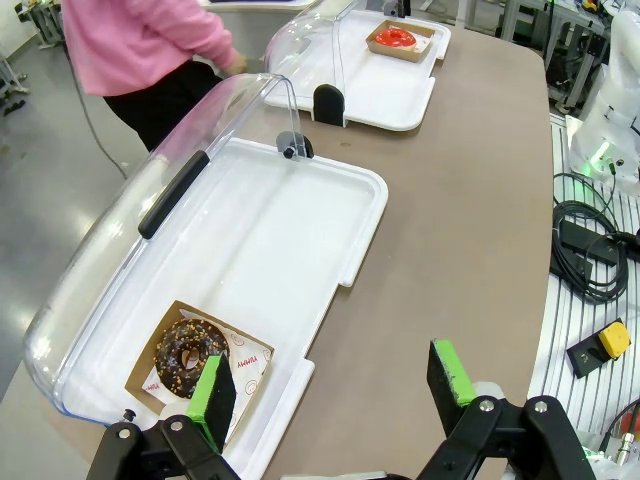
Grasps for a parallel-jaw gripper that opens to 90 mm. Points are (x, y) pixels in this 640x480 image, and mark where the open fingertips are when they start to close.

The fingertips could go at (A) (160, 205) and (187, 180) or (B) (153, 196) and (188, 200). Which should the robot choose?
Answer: B

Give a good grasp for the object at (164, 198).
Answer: [[154, 194], [188, 200]]

